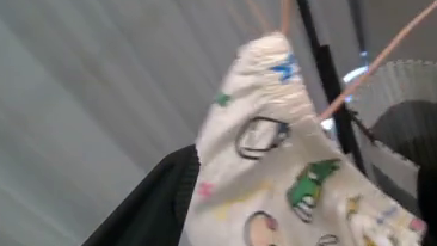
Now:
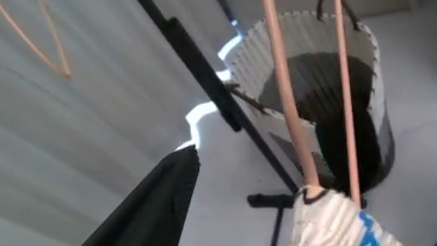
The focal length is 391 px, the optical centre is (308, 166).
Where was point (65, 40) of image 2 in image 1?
[224, 37]
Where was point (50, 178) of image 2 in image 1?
[177, 146]
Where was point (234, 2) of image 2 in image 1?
[369, 34]
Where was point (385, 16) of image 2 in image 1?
out of view
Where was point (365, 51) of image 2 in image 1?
out of view
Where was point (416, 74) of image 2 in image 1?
out of view
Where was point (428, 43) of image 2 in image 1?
out of view
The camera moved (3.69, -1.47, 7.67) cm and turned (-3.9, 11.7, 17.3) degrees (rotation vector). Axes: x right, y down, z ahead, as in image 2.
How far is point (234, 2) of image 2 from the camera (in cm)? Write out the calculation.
In image 1: (369, 34)
Lens distortion: small
Corrected for the turn = (369, 34) rotated by (3.9, -11.7, -17.3) degrees = (243, 3)
Parallax in x = 243 − 234 = 9 px, too small to triangulate
Depth by eye ≈ 173.8 cm
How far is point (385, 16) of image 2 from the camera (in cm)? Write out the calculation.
In image 1: out of view, so can't triangulate
Depth by eye ≈ 161.2 cm
